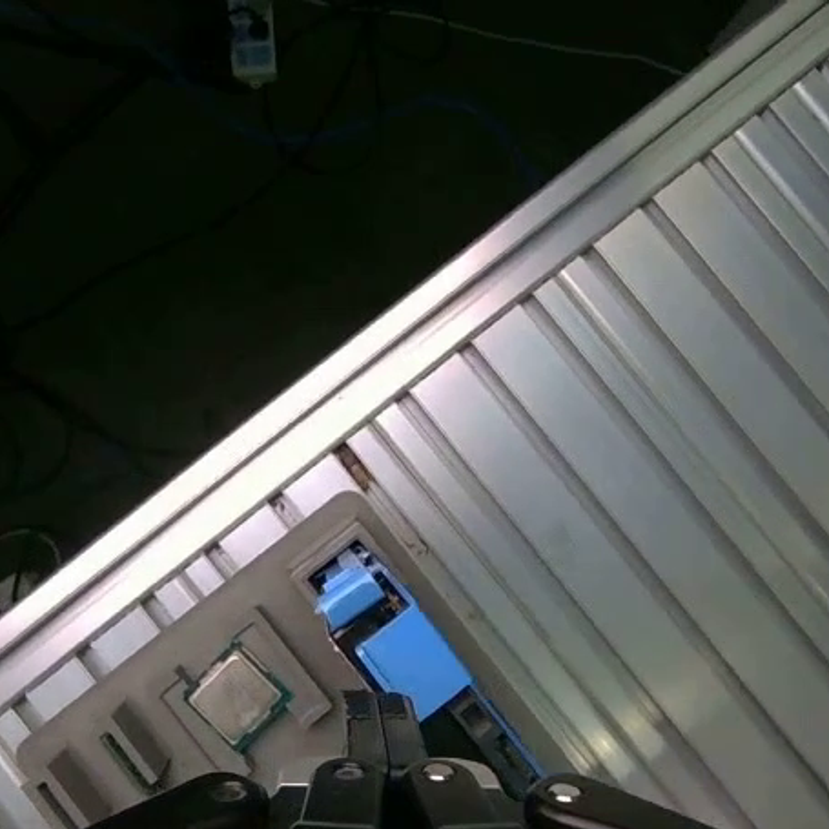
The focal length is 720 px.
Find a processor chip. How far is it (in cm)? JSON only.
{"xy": [235, 696], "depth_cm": 32.8}
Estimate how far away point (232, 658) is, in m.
0.329
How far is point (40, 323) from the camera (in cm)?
118.4
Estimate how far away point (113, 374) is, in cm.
118.2
